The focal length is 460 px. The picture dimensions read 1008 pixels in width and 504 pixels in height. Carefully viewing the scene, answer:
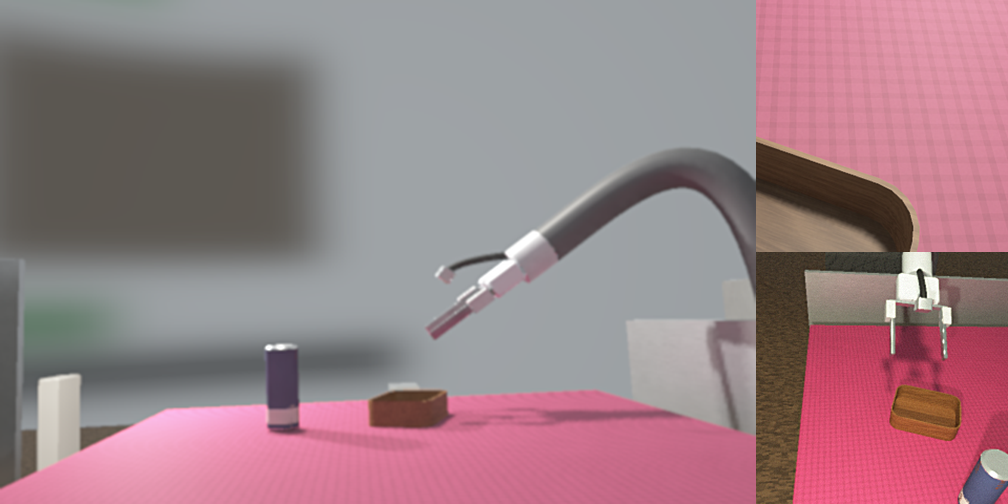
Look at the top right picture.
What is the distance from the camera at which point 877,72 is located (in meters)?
0.308

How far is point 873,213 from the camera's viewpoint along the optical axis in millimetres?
241

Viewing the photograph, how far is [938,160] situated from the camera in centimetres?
27.7

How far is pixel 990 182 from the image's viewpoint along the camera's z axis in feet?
0.900

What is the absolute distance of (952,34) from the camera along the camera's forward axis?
1.112 ft

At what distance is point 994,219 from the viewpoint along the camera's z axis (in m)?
0.262
